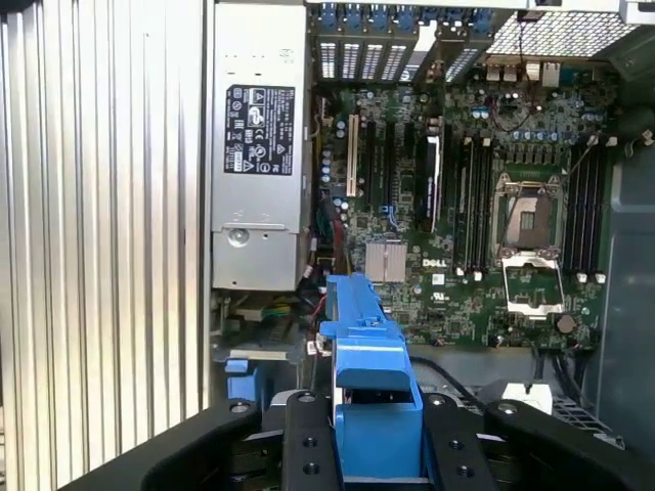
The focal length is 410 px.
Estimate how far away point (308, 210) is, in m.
0.38
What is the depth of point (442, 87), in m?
0.38
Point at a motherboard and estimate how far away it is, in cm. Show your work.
Location: (455, 189)
Opposite edges: (460, 343), (467, 78)
Apparent size = √((467 − 460)² + (343 − 78)²) = 265 px
Physical size ≈ 29.5 cm
Distance = focal length × physical size / apparent size = 410 × 29.5 / 265 = 45.6 cm
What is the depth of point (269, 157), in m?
0.30
